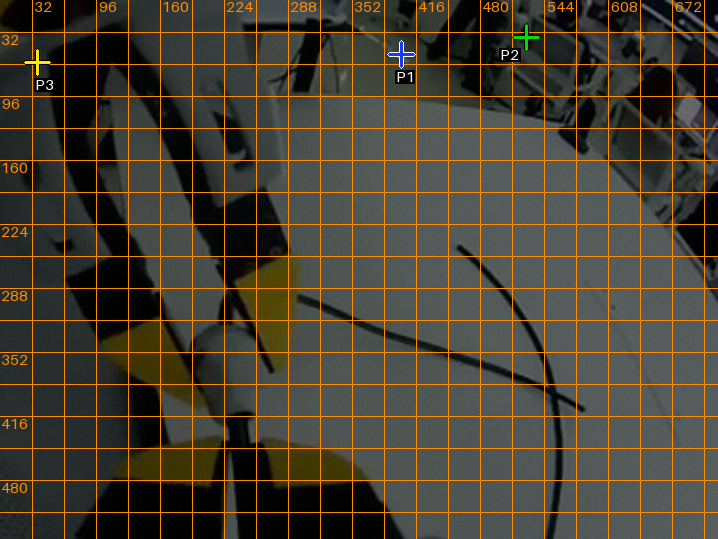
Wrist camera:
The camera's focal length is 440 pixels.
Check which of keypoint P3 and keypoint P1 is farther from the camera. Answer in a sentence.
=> It's keypoint P1.
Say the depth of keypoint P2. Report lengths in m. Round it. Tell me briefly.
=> 2.46 m, roughly.
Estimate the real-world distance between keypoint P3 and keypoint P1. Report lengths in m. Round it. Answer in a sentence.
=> The distance is about 3.87 m.
